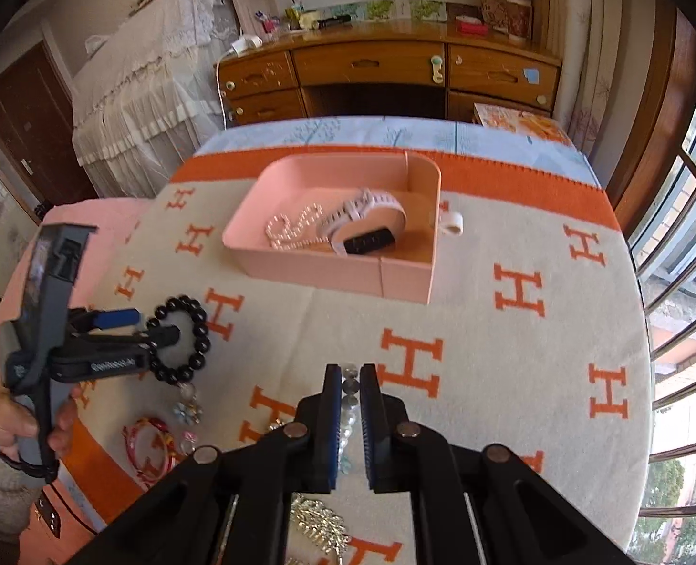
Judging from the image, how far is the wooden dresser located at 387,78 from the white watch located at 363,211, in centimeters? 80.7 centimeters
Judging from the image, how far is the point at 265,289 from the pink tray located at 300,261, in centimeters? 5.6 centimeters
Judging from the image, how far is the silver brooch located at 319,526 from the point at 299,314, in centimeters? 16.5 centimeters
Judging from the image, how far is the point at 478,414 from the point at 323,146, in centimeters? 36.5 centimeters
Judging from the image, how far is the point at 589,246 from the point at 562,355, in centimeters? 13.3 centimeters
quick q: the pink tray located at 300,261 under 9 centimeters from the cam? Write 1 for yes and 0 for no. 0
